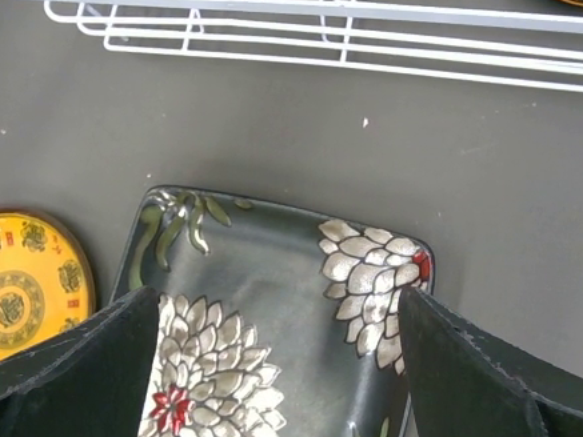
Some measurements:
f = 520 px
In this photo, does the point at column 490, row 356 lie less than 140 millimetres from the point the shot was taken from? Answer yes or no.
yes
What's the z-distance of the point at column 426, row 385 from the camera? Measure in millimeters. A rough figure will do. Digits only.
119
Distance of the point at column 296, row 291 from the lens? Measure in millimeters. A rough figure will do. Digits only.
330
Could you estimate how far the point at column 123, row 376 is from the camera? Measure in millimeters. A rough figure will do. Digits only.
115
What's the distance to the point at column 435, row 239 from the camera position? Measure in millimeters. A rough figure will do. Digits only.
331
